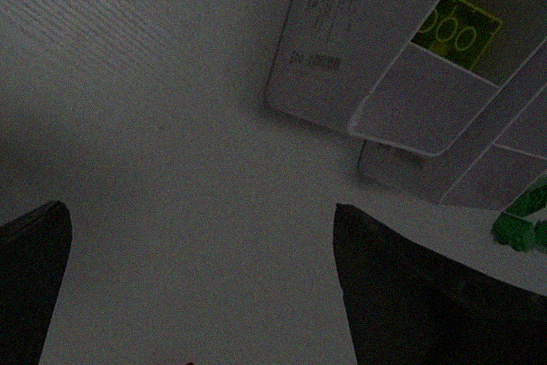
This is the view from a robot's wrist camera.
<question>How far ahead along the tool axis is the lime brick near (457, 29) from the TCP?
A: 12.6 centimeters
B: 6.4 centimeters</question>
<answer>A</answer>
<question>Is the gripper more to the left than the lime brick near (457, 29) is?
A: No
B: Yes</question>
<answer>B</answer>
